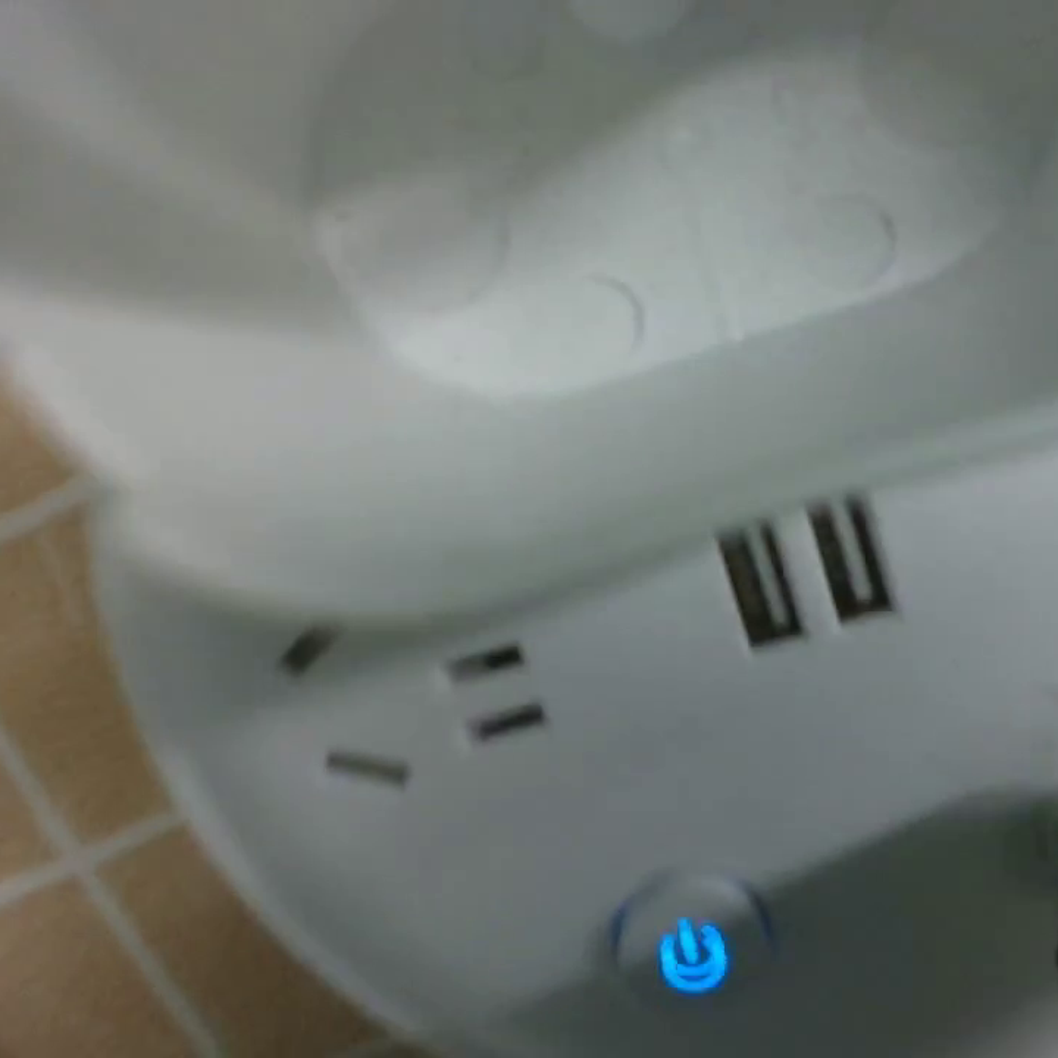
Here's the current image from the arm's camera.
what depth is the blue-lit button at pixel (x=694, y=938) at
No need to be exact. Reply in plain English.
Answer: Roughly 13 cm.
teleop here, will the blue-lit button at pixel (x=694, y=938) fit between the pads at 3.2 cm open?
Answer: yes
